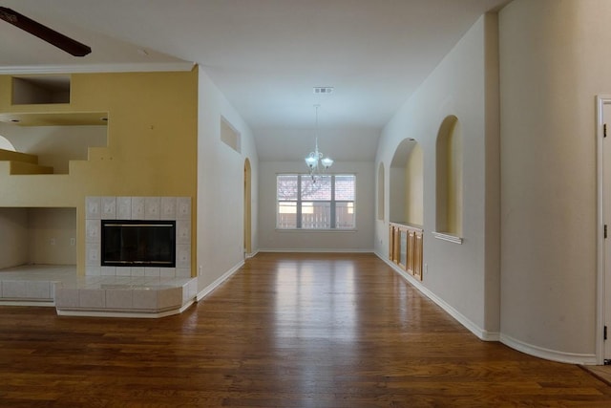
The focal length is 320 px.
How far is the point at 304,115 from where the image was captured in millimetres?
6836

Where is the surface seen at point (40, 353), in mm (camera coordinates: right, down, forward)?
(-2308, 1297, 2814)

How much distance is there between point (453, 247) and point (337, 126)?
4797mm

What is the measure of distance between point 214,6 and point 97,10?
112 cm

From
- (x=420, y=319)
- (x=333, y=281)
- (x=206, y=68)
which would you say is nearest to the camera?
(x=420, y=319)

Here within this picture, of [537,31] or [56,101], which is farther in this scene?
[56,101]

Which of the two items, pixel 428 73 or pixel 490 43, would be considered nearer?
pixel 490 43

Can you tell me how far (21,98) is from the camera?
4.57m

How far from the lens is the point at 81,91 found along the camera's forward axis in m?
4.40

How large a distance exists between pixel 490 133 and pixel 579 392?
2160 mm

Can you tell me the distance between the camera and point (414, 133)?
536 centimetres

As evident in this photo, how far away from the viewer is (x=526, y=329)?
2826 millimetres

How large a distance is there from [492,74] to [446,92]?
95 centimetres

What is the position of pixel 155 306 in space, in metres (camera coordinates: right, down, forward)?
(-1.72, 1.17, 3.70)

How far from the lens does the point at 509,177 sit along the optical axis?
2971 mm

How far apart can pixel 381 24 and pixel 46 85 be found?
16.2 feet

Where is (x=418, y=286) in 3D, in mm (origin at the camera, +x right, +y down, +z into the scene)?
(1781, 1293, 5086)

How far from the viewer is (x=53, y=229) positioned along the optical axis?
16.7ft

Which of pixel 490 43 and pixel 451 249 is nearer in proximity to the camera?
pixel 490 43

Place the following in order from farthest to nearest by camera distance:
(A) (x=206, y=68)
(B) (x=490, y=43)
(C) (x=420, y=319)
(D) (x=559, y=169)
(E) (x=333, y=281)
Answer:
(E) (x=333, y=281) > (A) (x=206, y=68) > (C) (x=420, y=319) > (B) (x=490, y=43) > (D) (x=559, y=169)

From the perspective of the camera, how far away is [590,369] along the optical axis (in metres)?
2.54

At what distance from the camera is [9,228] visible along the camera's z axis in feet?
15.8

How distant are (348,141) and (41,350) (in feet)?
24.0
